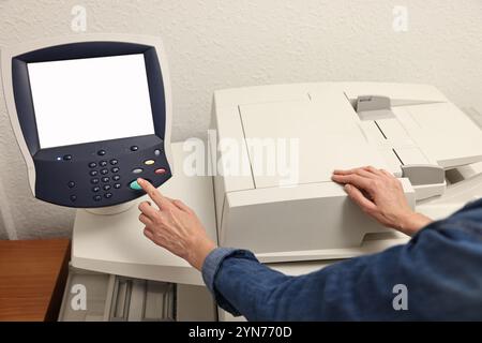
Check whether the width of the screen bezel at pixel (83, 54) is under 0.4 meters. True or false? True
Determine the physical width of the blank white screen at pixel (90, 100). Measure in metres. 0.22
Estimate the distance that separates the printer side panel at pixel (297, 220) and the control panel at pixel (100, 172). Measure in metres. 0.39
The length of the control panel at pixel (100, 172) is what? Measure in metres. 0.26
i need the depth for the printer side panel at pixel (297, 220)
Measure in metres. 1.22
